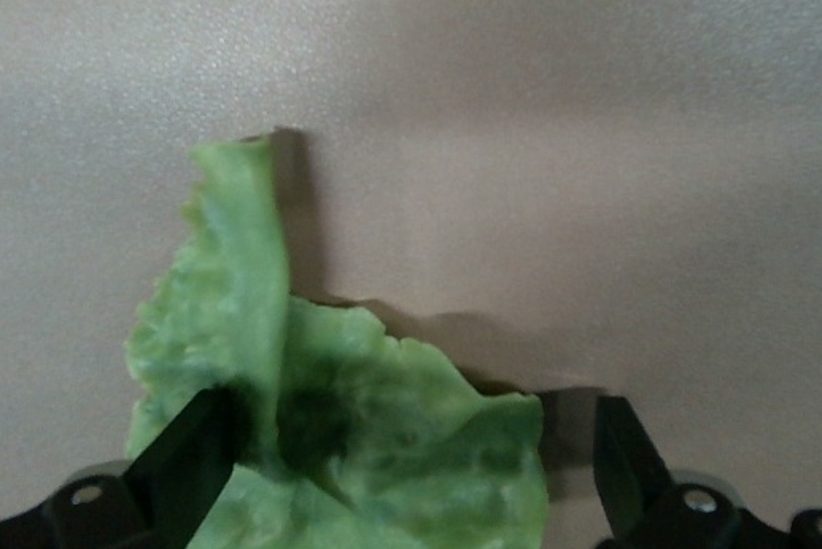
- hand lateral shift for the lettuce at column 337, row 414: 0.7 in left
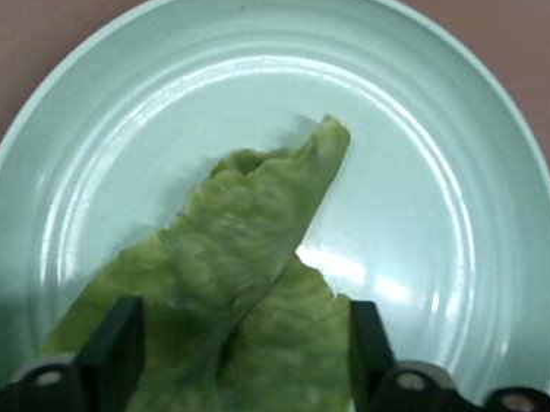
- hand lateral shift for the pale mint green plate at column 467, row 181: 3.2 in right
